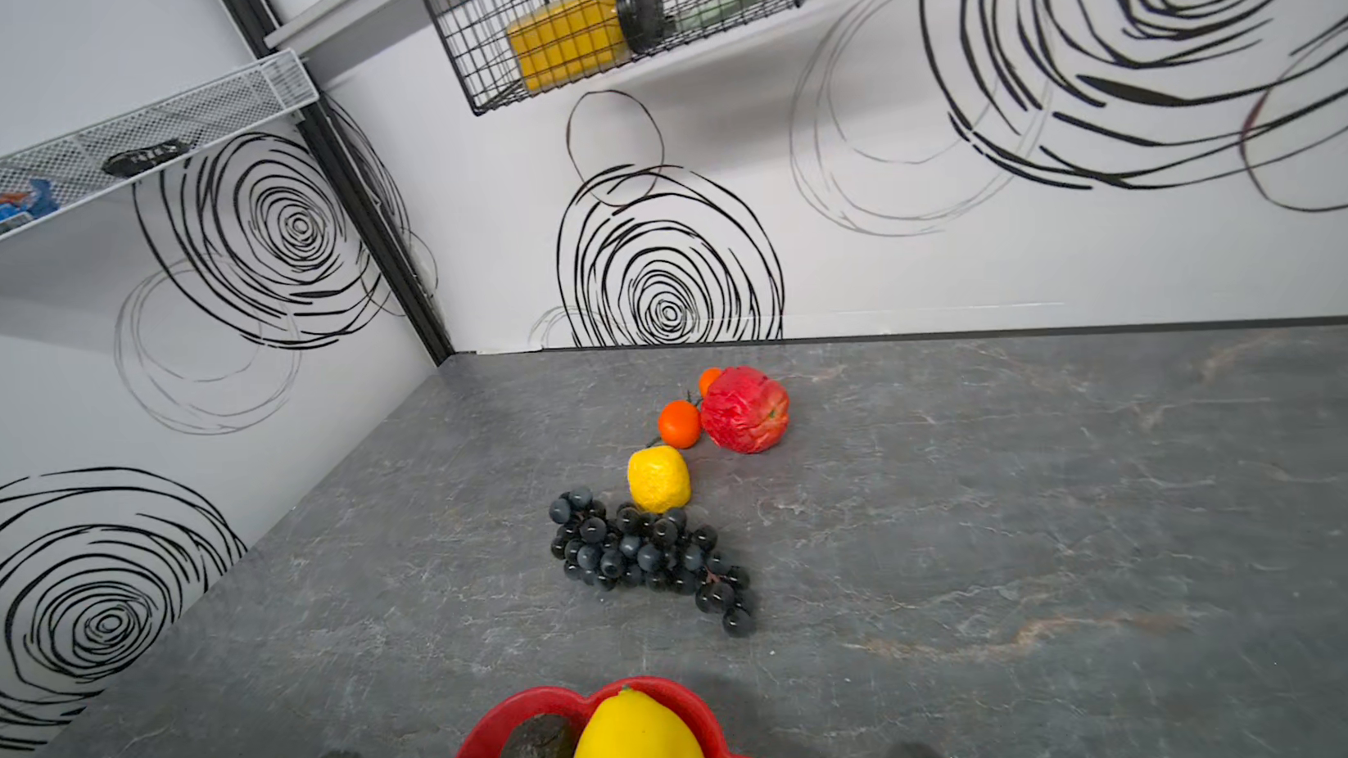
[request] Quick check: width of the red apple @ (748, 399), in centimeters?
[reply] Around 7.4 centimeters, I'd say.
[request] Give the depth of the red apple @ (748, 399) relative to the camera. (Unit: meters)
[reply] About 0.459 meters.
